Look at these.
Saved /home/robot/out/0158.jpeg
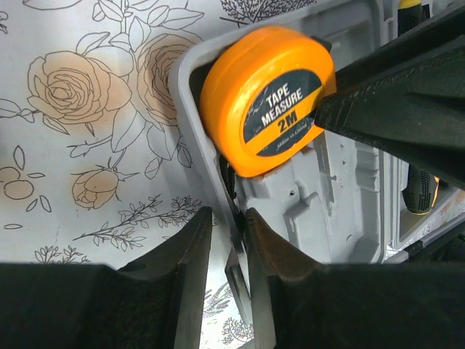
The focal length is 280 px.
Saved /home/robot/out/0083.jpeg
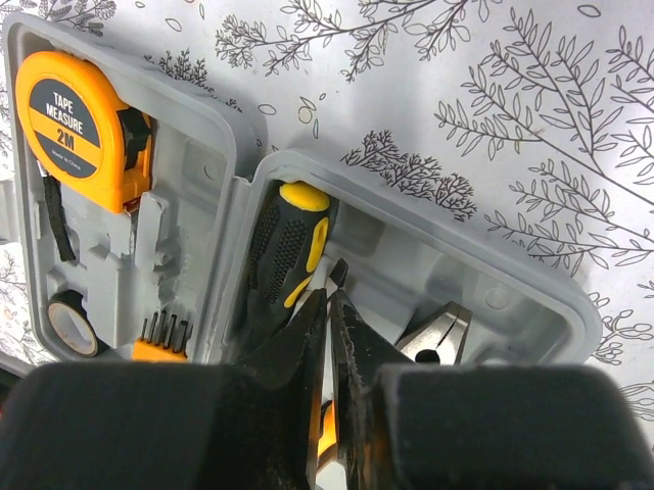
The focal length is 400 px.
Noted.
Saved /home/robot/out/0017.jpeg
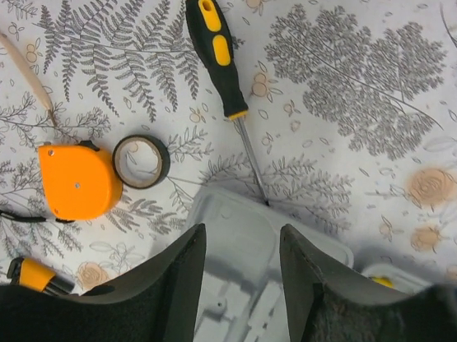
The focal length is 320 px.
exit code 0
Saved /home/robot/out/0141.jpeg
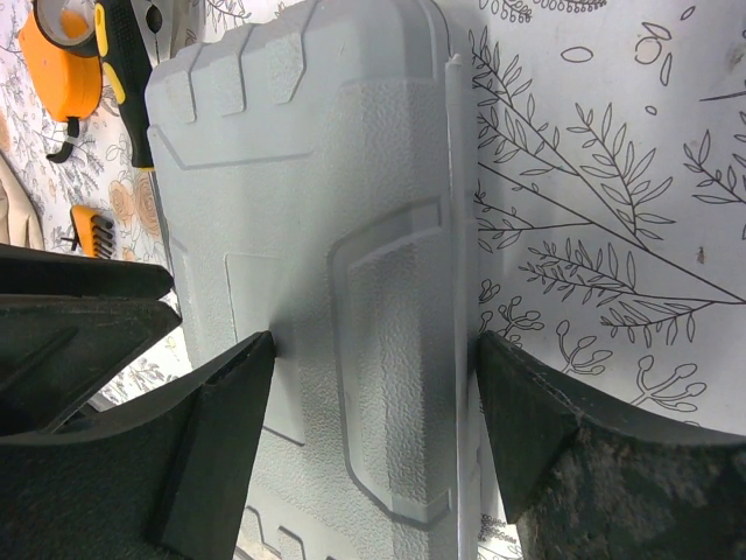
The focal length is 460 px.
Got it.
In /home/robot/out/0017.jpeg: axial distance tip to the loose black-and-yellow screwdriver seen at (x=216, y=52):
12.2 cm.
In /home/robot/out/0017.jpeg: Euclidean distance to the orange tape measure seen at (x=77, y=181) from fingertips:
15.7 cm.
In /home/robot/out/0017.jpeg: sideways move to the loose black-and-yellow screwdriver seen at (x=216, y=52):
Left: 1.7 cm.
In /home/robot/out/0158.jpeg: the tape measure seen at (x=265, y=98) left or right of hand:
Right.
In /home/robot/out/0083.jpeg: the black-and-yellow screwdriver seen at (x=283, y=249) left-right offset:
Left: 1.6 cm.
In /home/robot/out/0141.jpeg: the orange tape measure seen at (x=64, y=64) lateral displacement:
Left: 17.9 cm.
